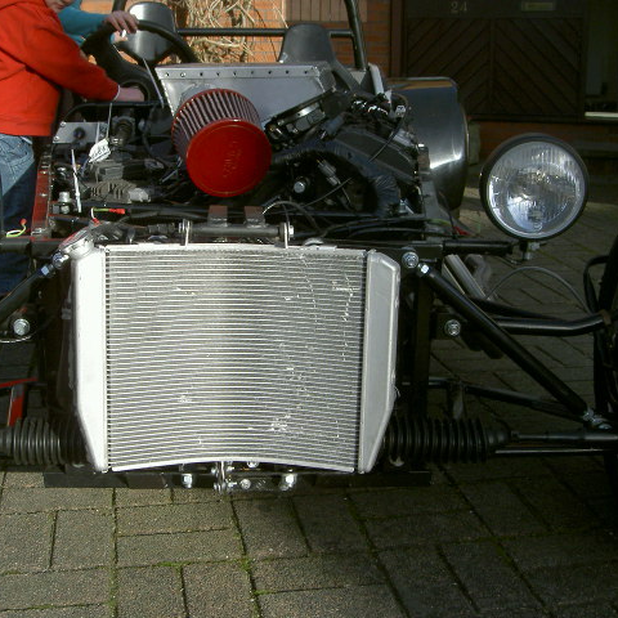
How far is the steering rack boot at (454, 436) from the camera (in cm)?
124.5
